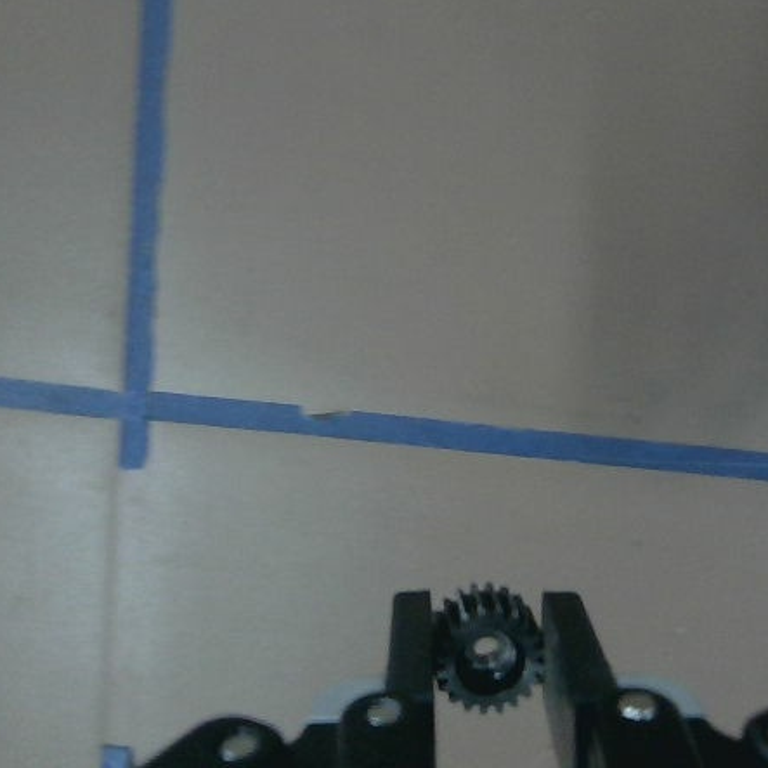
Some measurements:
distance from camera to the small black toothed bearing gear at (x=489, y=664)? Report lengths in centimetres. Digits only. 13.9
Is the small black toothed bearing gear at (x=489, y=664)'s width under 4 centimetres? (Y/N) Y
